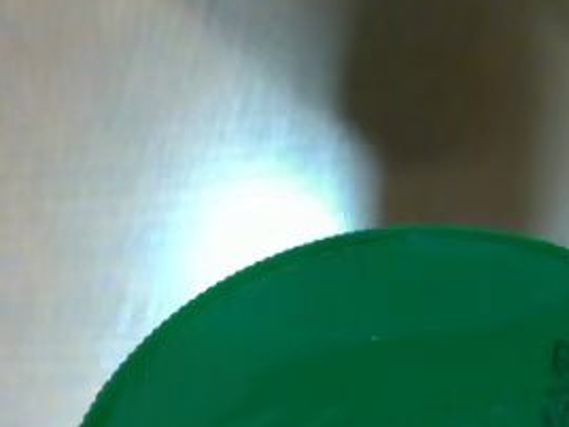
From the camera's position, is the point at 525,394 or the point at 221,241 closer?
the point at 525,394

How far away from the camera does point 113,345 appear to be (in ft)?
0.608

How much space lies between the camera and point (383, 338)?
64mm

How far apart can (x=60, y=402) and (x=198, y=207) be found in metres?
0.068

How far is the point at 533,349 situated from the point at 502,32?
0.101 metres

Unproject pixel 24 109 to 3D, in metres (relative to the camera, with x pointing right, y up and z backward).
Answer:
(-0.058, 0.024, -0.171)

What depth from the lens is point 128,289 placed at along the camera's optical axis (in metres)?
0.180

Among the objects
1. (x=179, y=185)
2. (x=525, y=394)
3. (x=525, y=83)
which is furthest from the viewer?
(x=179, y=185)

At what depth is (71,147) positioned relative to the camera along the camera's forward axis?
17.1 centimetres

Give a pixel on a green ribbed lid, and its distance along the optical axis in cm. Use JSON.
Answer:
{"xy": [434, 413], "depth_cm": 5.9}

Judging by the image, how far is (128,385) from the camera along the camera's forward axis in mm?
69

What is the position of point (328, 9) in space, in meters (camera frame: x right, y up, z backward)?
(0.010, 0.044, -0.150)

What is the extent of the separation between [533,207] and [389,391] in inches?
4.15

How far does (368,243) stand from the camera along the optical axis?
0.235 feet

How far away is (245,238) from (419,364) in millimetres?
110

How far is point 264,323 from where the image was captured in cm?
6.8

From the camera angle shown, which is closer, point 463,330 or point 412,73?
point 463,330

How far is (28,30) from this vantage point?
165 mm
